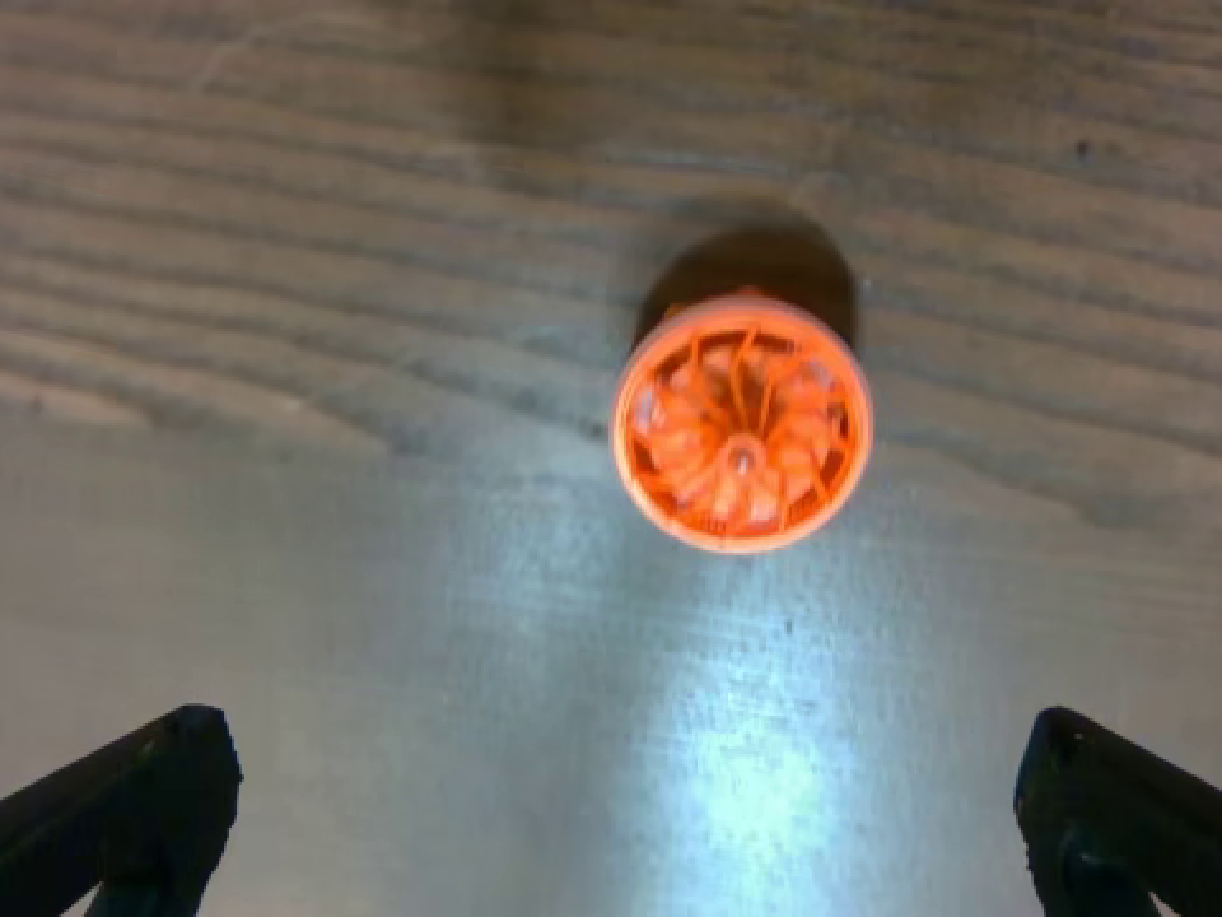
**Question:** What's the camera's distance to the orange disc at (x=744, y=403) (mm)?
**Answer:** About 160 millimeters from the camera.

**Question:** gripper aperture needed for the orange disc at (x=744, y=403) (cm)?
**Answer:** I'd put it at 5.0 centimeters.

